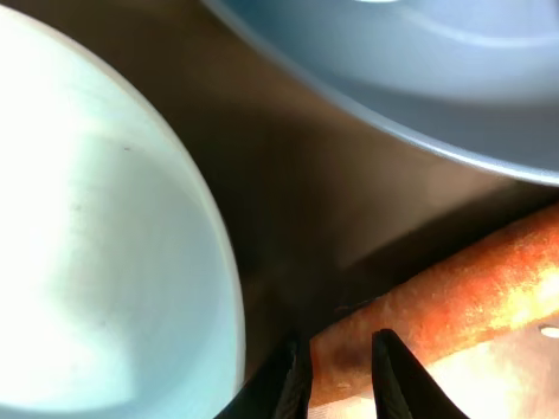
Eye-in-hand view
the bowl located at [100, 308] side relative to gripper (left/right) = left
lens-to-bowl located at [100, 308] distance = 4 inches
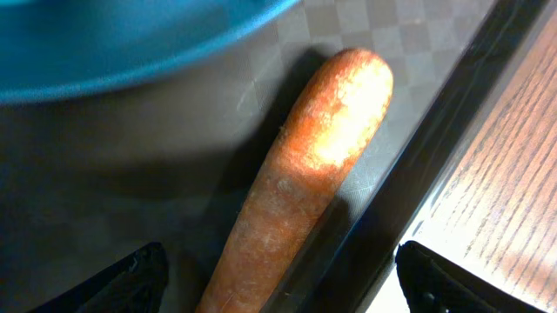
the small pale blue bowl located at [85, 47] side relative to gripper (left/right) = left
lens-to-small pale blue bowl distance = 4 inches
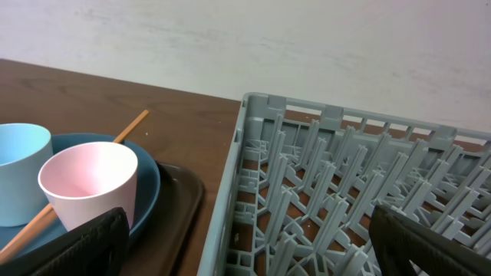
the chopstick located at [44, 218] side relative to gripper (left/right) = left
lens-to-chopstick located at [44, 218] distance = 9 inches
